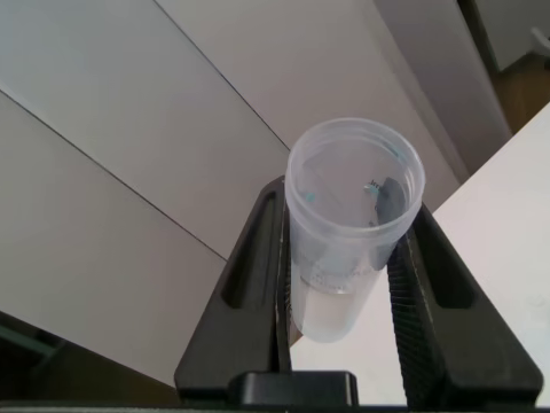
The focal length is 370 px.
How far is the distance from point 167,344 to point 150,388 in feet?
3.255

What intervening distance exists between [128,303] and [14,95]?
0.569m

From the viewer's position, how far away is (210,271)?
46.84 inches

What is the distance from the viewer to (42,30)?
2.709 ft

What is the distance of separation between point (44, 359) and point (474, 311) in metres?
3.582

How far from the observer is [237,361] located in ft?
0.222

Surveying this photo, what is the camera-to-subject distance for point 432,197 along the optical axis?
1.080 metres

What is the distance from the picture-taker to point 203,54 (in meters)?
0.940

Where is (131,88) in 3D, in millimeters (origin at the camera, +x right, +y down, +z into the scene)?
(-351, -288, 928)

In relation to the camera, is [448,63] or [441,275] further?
[448,63]

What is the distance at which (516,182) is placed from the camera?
0.365 meters

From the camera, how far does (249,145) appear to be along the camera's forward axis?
1077 millimetres

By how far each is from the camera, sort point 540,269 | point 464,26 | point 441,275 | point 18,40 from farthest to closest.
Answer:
1. point 464,26
2. point 18,40
3. point 540,269
4. point 441,275

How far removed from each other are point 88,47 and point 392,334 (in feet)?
2.901

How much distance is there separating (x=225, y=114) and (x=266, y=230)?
3.156 feet

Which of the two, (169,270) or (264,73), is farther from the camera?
(169,270)

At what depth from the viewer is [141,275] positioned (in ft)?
3.449

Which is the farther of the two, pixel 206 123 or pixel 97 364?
pixel 97 364

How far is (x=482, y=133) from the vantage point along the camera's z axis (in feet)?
3.775

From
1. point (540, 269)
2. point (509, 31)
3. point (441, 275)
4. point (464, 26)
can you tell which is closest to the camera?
point (441, 275)

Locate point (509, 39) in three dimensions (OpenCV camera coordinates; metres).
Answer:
(0.900, -0.641, 1.353)

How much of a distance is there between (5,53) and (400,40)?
93.3 centimetres

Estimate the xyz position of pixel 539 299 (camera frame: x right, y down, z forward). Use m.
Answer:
(0.217, 0.077, 0.289)
